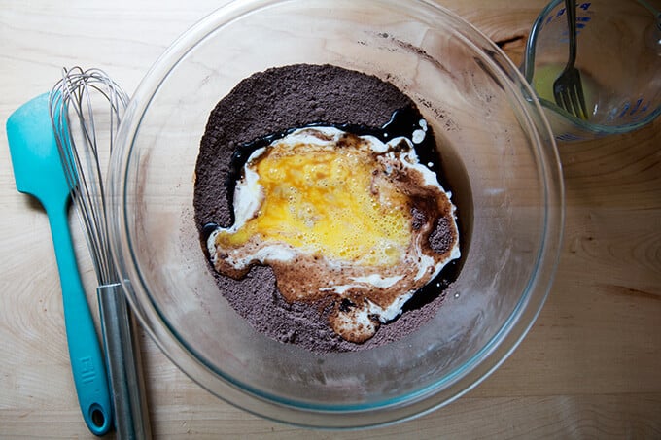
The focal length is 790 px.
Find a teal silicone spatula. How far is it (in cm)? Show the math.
Position in the image: (56, 204)
Opposite edges: (27, 102), (103, 431)
Size in pixels = √((103 - 27)² + (431 - 102)²) = 338 px
Actual size ≈ 26.2 cm
Depth = focal length · actual size / size in pixels = 790 · 26.2 / 338 = 61.2 cm
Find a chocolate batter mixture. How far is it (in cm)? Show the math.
Position in the image: (275, 117)
Opposite edges: (281, 68), (314, 350)
Size in pixels = √((314 - 281)² + (350 - 68)²) = 284 px
Actual size ≈ 23.2 cm
Depth = focal length · actual size / size in pixels = 790 · 23.2 / 284 = 64.5 cm
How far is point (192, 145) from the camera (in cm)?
63.3
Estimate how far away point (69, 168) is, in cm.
61.3
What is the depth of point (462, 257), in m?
0.648
